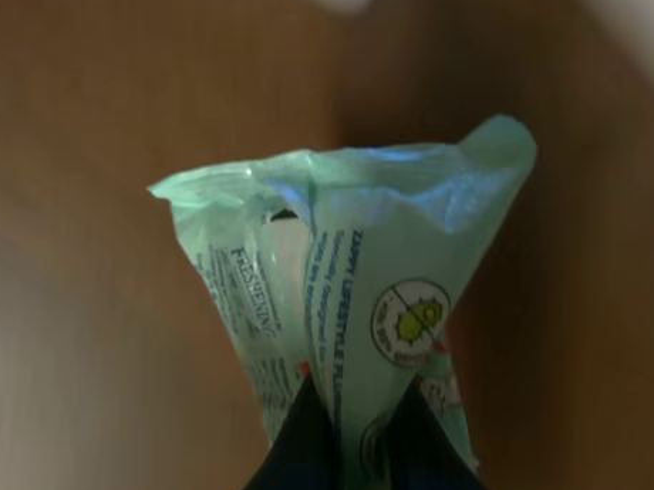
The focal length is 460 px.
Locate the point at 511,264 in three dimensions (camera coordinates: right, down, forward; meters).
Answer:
(0.121, 0.013, 0.296)

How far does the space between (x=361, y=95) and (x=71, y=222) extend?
0.17 m

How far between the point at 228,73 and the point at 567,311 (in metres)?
0.27

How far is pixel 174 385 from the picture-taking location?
9.41 inches

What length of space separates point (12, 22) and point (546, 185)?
0.31 m

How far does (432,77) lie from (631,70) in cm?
16.8

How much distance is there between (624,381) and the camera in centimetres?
32.6

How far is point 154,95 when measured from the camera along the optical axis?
0.767ft

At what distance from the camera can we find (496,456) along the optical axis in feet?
0.97

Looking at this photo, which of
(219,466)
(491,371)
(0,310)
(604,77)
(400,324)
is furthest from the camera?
(604,77)

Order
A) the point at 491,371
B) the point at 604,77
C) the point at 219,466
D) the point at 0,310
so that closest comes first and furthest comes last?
the point at 0,310, the point at 219,466, the point at 491,371, the point at 604,77

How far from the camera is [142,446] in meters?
0.23

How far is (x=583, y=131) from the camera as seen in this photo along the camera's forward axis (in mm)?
312

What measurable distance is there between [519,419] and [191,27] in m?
0.31

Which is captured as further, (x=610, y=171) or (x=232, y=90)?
(x=610, y=171)

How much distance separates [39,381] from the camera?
22.2 cm

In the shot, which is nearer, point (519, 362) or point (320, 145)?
point (320, 145)

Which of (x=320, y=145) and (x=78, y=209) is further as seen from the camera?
(x=320, y=145)

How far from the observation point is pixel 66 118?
223mm

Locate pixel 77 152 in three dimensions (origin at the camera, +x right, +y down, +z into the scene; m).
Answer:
(-0.119, -0.044, 0.225)

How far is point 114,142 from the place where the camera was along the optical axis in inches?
9.02

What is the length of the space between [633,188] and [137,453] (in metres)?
0.36

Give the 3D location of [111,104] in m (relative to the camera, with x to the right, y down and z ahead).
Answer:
(-0.105, -0.069, 0.228)
